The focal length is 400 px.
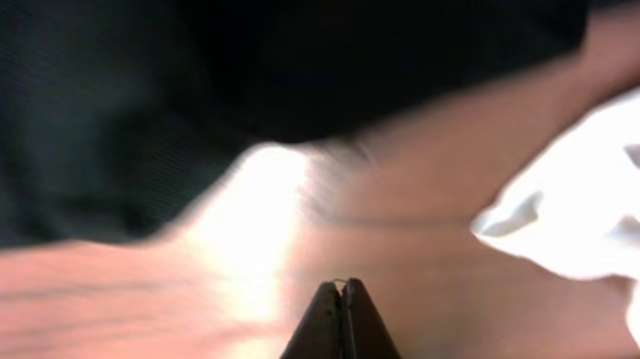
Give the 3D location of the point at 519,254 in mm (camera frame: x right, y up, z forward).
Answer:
(71, -27, 139)

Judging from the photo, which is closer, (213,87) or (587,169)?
(213,87)

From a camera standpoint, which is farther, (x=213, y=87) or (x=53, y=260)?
(x=53, y=260)

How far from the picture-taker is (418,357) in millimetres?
197

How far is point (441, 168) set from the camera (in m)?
0.119

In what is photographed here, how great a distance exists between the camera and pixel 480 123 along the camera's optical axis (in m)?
0.110

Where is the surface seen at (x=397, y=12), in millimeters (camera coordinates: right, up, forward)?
(17, 37, 86)

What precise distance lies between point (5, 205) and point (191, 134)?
50 mm

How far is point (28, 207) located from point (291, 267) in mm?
78

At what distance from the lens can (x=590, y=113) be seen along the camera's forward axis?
0.365ft

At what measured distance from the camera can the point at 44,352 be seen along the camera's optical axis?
0.526 feet

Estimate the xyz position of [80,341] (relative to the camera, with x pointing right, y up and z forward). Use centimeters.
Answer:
(-9.1, -6.2, 15.8)

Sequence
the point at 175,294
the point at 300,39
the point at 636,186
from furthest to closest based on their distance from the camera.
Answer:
the point at 175,294 > the point at 636,186 > the point at 300,39

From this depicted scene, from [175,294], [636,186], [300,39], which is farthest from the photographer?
[175,294]

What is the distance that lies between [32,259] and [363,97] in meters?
0.113

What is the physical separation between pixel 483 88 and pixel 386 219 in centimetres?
5.2

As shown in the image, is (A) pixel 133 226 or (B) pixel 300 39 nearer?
(B) pixel 300 39

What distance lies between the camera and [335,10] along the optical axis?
0.278 feet

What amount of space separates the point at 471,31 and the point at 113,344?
169 millimetres

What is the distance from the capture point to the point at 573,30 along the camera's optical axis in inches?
3.68

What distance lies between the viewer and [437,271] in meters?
0.154

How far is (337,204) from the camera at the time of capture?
125mm

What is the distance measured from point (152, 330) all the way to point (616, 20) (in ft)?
0.596
